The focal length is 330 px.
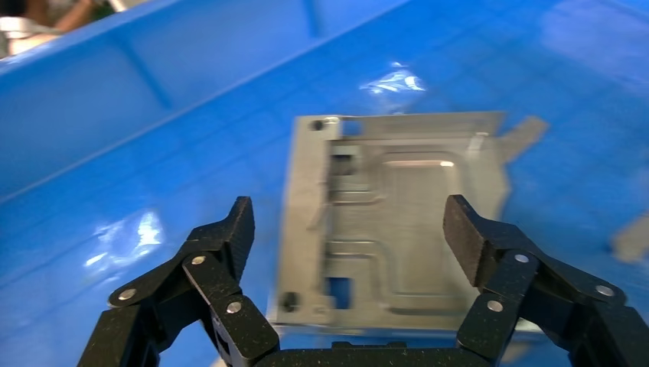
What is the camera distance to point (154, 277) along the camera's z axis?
0.337ft

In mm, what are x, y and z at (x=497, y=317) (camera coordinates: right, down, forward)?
(42, 32, 81)

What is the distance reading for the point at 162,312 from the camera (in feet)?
0.324

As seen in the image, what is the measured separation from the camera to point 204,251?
114mm

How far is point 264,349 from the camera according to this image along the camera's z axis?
0.075 metres

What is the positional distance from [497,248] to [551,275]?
0.017 metres

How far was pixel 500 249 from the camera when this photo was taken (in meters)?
0.113

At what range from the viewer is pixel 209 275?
10.1 centimetres

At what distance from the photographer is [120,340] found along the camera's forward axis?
0.259 feet

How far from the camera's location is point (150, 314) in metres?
0.095

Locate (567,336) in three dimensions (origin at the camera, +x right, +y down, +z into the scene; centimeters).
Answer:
(7.2, 4.4, 9.8)

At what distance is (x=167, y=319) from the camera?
10.1cm

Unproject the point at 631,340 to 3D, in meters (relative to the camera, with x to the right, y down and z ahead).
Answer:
(0.071, 0.036, 0.077)
